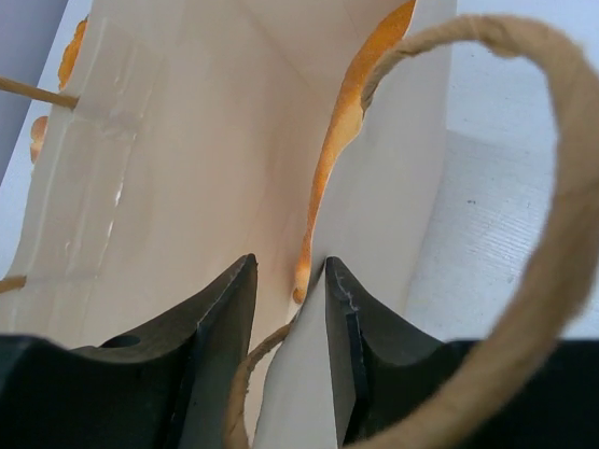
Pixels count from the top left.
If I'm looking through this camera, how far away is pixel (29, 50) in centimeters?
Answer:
69.4 cm
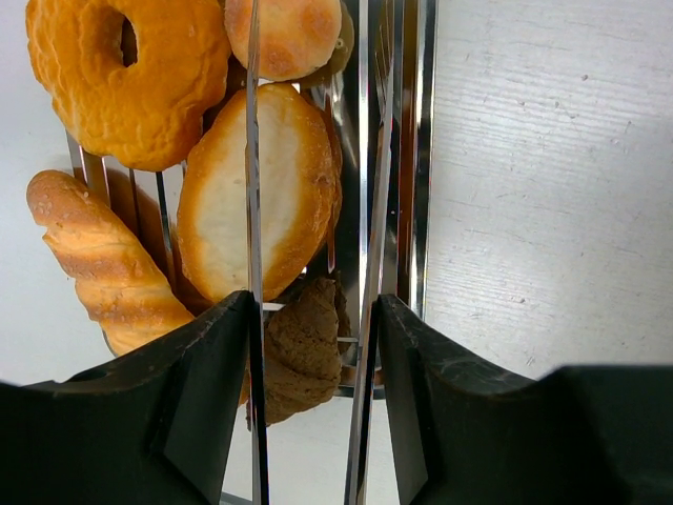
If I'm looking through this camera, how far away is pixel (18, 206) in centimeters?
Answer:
33.7 cm
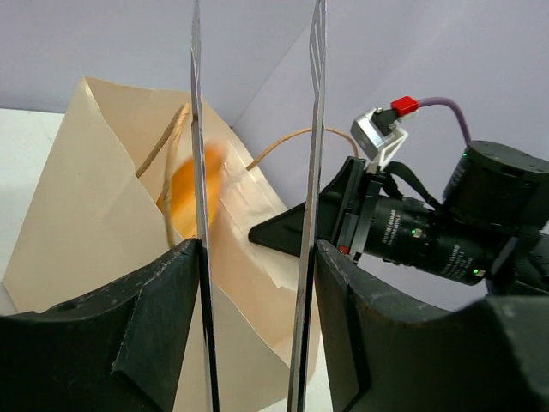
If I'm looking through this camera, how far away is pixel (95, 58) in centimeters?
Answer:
57.4 cm
